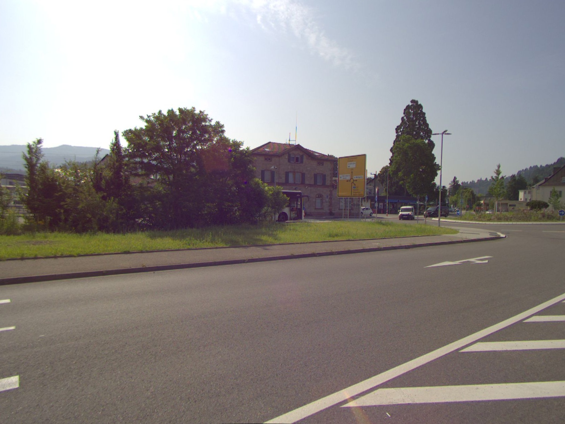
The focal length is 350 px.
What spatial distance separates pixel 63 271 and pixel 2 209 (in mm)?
10523

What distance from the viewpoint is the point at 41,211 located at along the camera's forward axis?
51.3ft

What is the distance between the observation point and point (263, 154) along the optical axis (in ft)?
168

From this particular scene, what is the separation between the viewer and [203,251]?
1080 cm

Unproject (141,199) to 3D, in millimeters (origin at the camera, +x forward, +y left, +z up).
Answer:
(17894, 7428, 655)

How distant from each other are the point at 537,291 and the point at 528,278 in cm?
130

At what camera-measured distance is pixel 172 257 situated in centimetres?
963

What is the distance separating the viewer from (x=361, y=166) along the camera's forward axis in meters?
30.9

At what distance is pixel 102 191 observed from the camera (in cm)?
1534

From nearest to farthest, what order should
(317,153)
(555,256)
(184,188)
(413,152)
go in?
(555,256), (184,188), (317,153), (413,152)

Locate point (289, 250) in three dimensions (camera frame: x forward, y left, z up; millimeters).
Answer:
(11988, -209, -1267)

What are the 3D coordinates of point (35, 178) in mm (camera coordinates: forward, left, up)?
(15225, 11257, 1483)

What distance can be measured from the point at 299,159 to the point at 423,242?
37.3 m

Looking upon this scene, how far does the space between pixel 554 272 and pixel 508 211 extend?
39493 mm

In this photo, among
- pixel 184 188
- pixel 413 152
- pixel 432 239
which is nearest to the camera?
pixel 432 239

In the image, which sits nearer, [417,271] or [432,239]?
[417,271]

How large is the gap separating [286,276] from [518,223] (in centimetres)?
3476

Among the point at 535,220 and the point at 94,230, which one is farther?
the point at 535,220

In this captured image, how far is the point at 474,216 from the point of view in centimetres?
4488

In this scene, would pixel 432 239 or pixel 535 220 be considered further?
pixel 535 220

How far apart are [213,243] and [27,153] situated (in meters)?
11.0

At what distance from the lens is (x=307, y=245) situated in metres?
13.5

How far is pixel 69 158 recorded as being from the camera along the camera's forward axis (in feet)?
58.8
